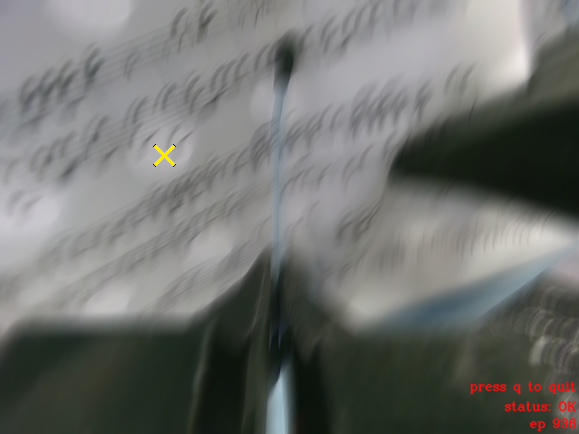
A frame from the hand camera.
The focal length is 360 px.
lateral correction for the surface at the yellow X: left 3.5 centimetres
